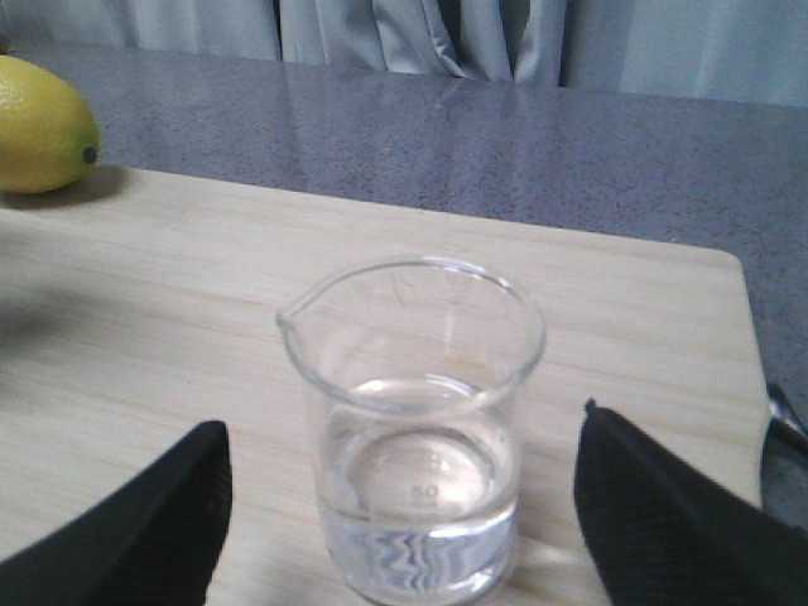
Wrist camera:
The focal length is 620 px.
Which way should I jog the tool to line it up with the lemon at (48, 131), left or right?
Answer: Left.
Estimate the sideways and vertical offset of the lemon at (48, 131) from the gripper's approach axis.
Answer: 16.4cm to the left / 3.8cm up.
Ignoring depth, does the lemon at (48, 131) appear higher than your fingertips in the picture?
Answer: Yes.
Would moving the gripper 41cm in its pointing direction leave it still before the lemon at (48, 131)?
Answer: No.
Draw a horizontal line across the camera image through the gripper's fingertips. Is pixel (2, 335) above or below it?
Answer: Above.
